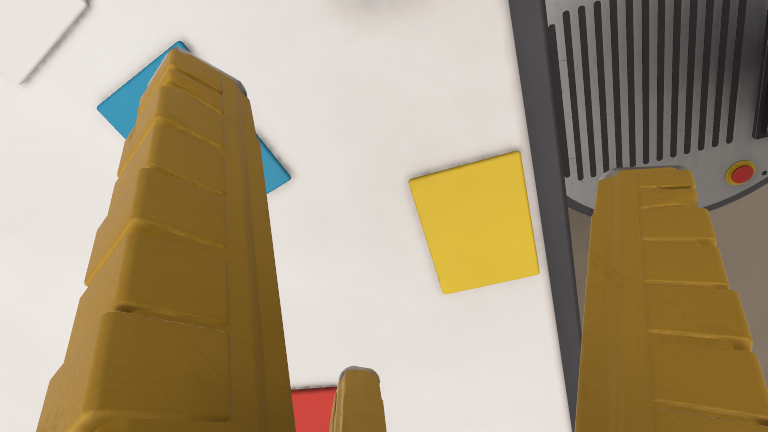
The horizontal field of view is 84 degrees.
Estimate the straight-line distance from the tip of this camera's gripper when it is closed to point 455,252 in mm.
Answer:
142

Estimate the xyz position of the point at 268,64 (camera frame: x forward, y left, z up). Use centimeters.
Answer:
(21.9, 6.0, 7.8)

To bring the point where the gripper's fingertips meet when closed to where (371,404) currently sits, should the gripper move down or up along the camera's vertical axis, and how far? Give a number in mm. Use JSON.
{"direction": "down", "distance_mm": 55}

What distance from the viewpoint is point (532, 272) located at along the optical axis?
0.907ft

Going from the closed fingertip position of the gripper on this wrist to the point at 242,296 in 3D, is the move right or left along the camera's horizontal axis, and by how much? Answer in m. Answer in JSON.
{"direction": "left", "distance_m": 0.026}

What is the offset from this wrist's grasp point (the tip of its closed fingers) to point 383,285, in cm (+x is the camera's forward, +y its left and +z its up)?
(15.5, 0.5, -4.0)

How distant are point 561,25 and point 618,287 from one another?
0.665 meters

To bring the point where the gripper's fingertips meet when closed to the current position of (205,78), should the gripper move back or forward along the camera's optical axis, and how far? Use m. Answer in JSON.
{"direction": "back", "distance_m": 0.040}

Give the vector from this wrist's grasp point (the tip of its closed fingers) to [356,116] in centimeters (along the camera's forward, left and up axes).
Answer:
(9.6, 2.0, 6.1)

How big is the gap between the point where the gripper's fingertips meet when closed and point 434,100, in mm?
116

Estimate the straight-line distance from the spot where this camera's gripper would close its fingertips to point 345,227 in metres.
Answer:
0.136

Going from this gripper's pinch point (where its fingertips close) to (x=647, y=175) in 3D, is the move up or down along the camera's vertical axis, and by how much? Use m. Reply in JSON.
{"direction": "up", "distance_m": 0.018}

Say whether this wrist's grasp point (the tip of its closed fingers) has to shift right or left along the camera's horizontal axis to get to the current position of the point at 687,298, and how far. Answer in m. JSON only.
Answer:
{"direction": "right", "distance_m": 0.048}

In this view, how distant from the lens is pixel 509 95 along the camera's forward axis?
0.734 feet

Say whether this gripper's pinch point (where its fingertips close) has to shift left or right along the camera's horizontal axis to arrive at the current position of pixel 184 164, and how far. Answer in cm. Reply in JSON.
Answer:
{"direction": "left", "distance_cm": 3.8}

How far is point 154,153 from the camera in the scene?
0.223 feet

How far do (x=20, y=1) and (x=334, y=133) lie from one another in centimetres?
16.1

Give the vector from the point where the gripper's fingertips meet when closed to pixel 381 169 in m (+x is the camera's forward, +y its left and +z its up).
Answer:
(0.112, 0.007, 0.034)

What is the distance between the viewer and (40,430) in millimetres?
47

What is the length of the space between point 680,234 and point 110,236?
0.105 metres
